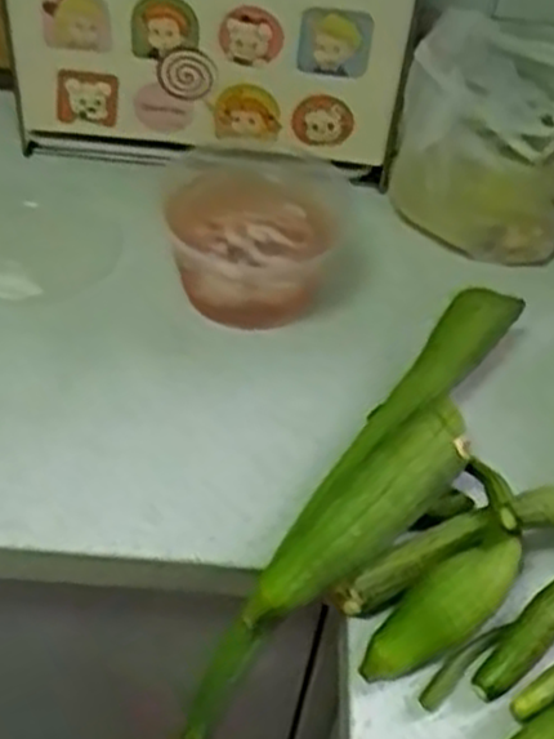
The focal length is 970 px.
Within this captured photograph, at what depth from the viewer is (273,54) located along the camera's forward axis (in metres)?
0.856

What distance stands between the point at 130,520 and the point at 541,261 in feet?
1.575

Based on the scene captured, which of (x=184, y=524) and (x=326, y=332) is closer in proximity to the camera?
(x=184, y=524)

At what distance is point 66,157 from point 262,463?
0.410 metres

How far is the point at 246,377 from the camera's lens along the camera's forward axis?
31.78 inches

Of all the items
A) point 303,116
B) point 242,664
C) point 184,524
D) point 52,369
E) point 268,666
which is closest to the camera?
point 242,664

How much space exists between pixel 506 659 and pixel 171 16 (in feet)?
1.929

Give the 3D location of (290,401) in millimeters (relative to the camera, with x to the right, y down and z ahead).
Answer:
(11, 26, 785)

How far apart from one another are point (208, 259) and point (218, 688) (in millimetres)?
343

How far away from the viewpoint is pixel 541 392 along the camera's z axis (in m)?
0.832

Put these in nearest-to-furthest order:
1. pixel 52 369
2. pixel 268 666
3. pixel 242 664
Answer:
1. pixel 242 664
2. pixel 52 369
3. pixel 268 666

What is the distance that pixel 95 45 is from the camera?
86.4cm

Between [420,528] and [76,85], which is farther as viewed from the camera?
[76,85]

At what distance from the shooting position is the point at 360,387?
2.625 feet

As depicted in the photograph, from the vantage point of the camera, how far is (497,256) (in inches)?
36.19

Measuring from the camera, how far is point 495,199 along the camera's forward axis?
0.904m

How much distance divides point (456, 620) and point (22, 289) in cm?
49.2

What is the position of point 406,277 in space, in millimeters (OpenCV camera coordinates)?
(120, -84, 899)

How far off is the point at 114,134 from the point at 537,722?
651 mm

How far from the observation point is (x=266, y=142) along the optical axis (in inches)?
36.19

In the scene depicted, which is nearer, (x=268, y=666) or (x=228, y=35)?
(x=228, y=35)

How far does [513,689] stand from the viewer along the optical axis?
2.057ft

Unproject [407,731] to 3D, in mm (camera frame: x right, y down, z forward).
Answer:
(84, 233, 616)
